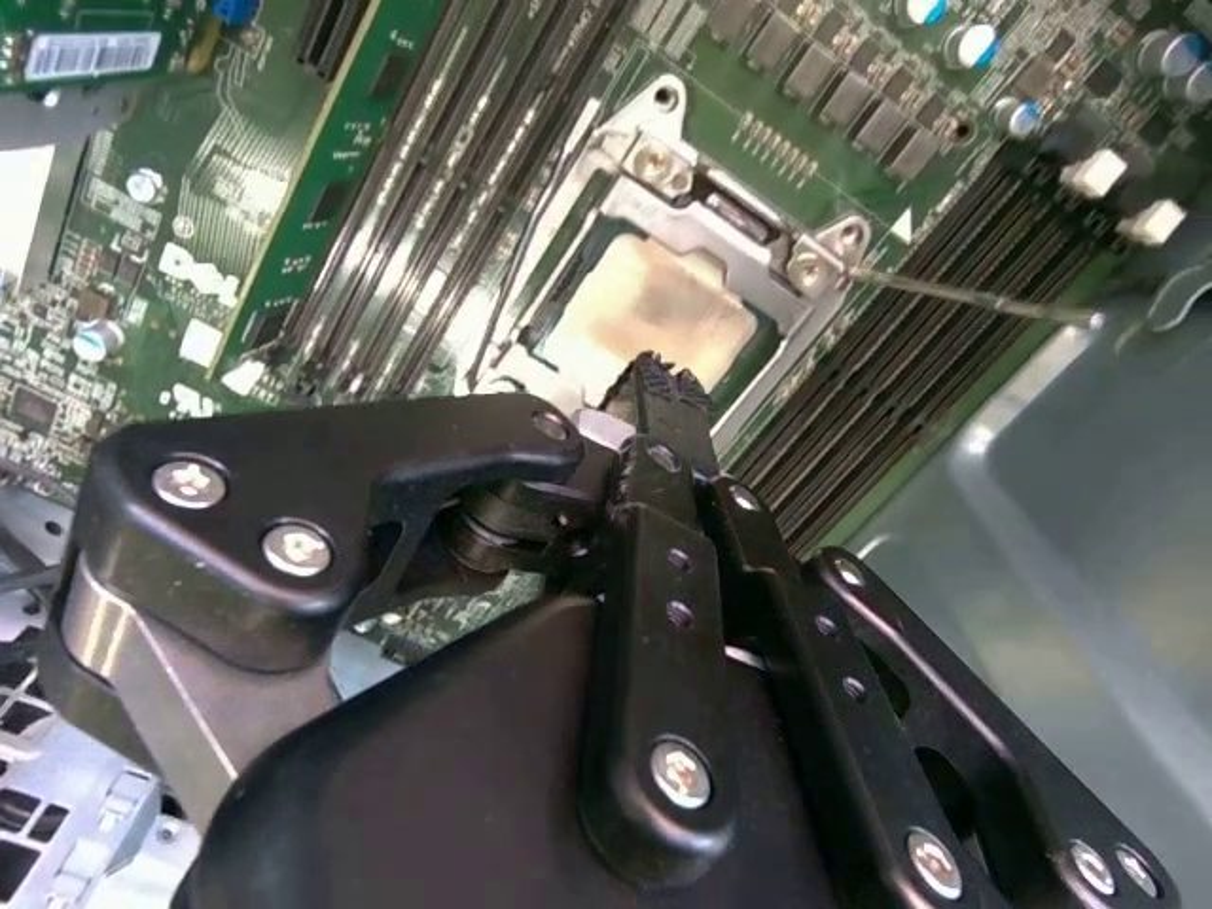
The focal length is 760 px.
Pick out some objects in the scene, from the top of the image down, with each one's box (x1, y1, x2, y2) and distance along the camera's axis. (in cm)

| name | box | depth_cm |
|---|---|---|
| green RAM module | [218, 0, 447, 371] | 13.8 |
| green circuit motherboard | [0, 0, 1212, 481] | 16.6 |

